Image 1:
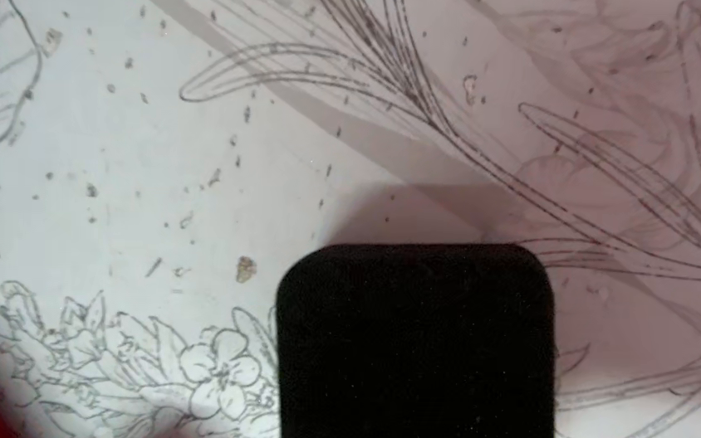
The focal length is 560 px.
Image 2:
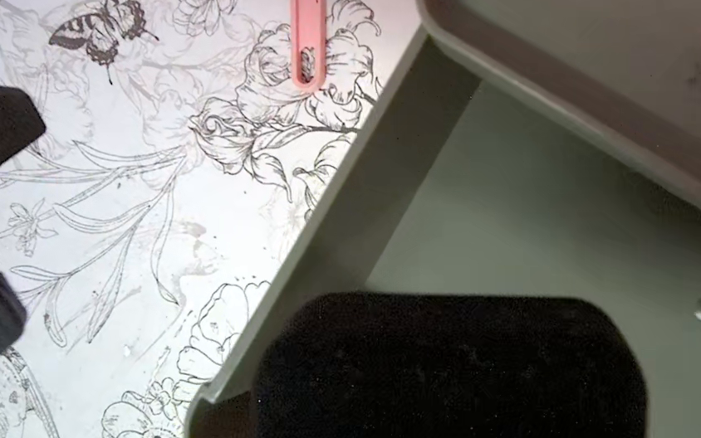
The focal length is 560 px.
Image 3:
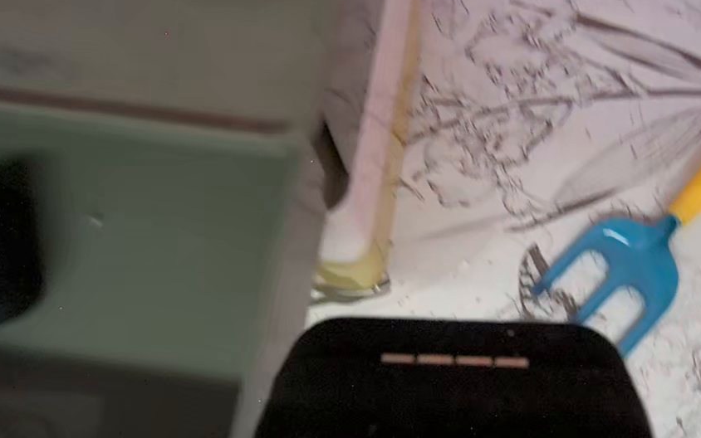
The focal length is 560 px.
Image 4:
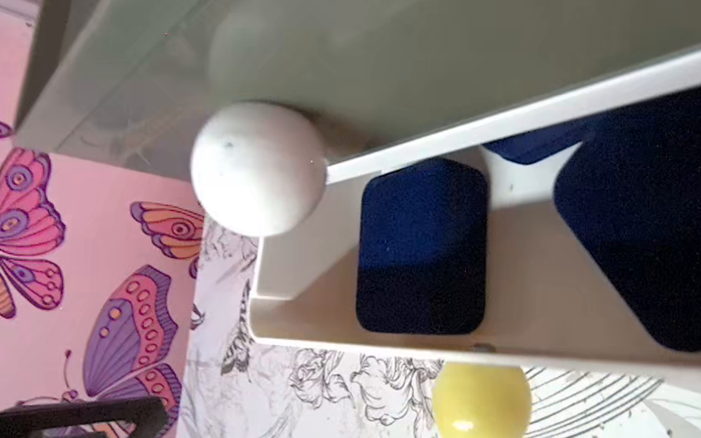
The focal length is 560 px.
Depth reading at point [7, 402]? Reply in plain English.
The camera is 66.0 cm from point [7, 402].
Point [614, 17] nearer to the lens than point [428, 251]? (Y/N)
Y
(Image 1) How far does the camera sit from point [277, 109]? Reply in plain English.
Close to 14.2 cm.
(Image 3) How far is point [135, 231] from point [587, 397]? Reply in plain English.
Roughly 22.1 cm in a straight line.
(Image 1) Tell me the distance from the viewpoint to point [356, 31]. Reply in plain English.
Estimated at 13.4 cm.
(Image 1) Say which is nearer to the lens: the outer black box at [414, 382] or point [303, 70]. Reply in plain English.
Closer: the outer black box at [414, 382]
